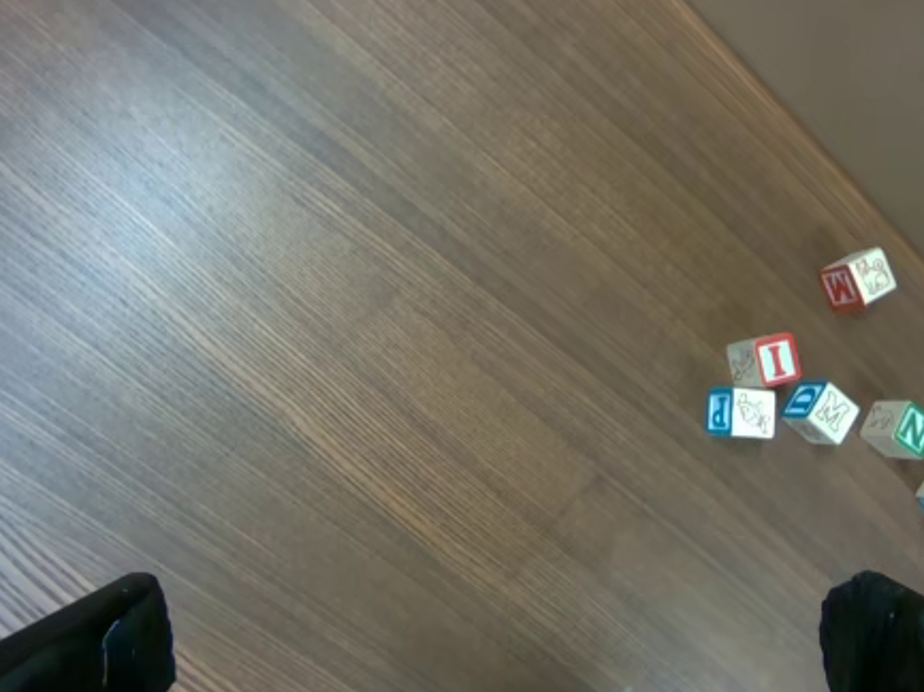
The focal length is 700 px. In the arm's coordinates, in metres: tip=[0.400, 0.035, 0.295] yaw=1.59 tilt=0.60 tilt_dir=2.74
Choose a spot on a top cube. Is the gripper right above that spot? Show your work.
Top cube: pixel (856, 278)
Spot straight below the gripper: (361, 468)
Offset right in the picture ≈ 0.317 m
Offset up in the picture ≈ 0.124 m
Picture right, in the arm's axes = (cos(yaw), sin(yaw)) = (cos(1.59), sin(1.59)) = (-0.019, 1.000)
Picture up, in the arm's axes = (-sin(yaw), cos(yaw)) = (-1.000, -0.019)
Move = offset right × picture right + offset up × picture up = 0.317 × (-0.019, 1.000) + 0.124 × (-1.000, -0.019) = (-0.130, 0.315) m
New position = tip + move = (0.400, 0.035) + (-0.130, 0.315) = (0.270, 0.350) m
Distance to move = √((-0.130)² + 0.315²) = 0.341 m
Lined up (within 0.02 m)? 0.341 ≥ 0.02, so no
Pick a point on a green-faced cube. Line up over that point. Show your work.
Green-faced cube: pixel (899, 430)
Spot straight below the gripper: (361, 468)
Offset right in the picture ≈ 0.350 m
Offset up in the picture ≈ 0.023 m
Picture right, in the arm's axes = (cos(yaw), sin(yaw)) = (cos(1.59), sin(1.59)) = (-0.019, 1.000)
Picture up, in the arm's axes = (-sin(yaw), cos(yaw)) = (-1.000, -0.019)
Move = offset right × picture right + offset up × picture up = 0.350 × (-0.019, 1.000) + 0.023 × (-1.000, -0.019) = (-0.030, 0.350) m
New position = tip + move = (0.400, 0.035) + (-0.030, 0.350) = (0.370, 0.385) m
Distance to move = √((-0.030)² + 0.350²) = 0.351 m
Lined up already (within 0.02 m)? 0.351 ≥ 0.02, so no
